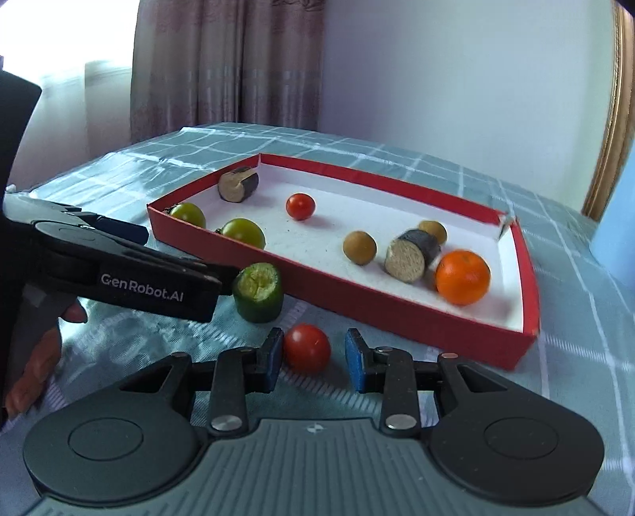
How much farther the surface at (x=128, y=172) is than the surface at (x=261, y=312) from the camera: 23 centimeters.
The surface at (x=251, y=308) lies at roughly 17 centimeters from the camera.
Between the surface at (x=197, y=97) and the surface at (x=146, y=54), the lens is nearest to the surface at (x=146, y=54).
